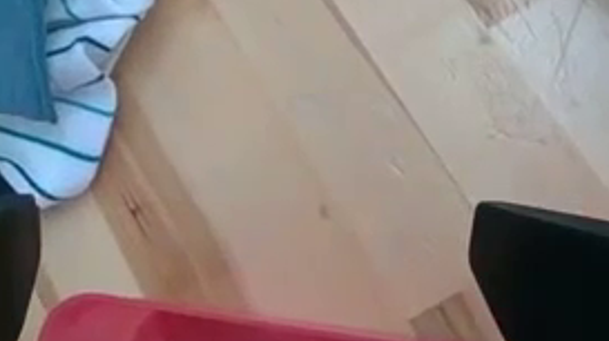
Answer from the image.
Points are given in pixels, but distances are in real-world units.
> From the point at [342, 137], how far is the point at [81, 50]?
It comes to 113 millimeters.
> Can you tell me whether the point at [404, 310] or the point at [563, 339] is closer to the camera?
The point at [563, 339].
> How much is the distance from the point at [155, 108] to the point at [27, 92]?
58 millimeters or so.
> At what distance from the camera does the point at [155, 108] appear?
About 315 millimeters from the camera.
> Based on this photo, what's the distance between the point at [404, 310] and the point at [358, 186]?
That's roughly 51 millimeters.
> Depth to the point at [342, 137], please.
It's about 302 millimeters away.
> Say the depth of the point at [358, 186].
Roughly 300 millimeters from the viewpoint.
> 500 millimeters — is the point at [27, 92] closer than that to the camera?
Yes
